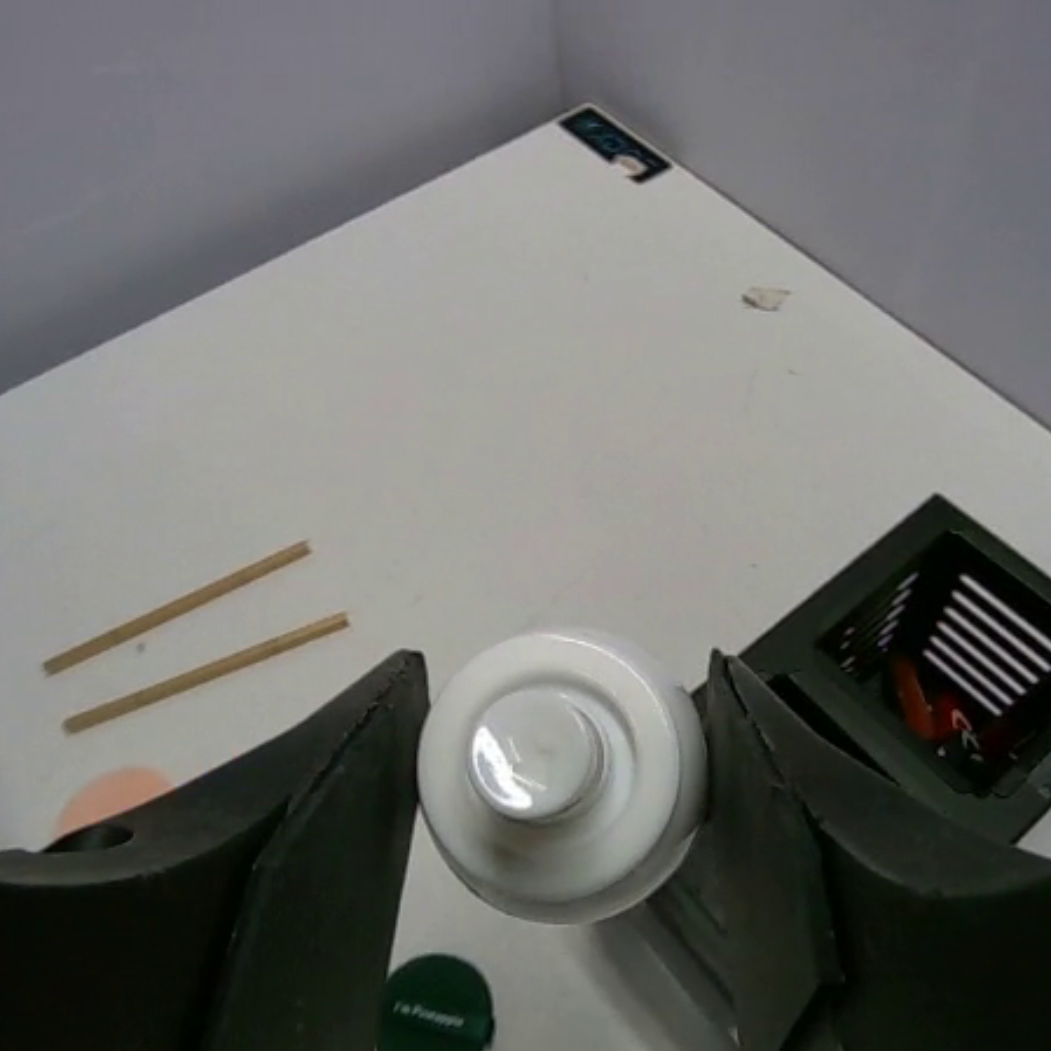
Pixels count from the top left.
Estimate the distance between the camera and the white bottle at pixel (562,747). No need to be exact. 5 inches
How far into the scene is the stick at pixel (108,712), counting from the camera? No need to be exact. 19 inches
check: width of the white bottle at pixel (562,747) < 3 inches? yes
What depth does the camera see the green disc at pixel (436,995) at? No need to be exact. 15 inches
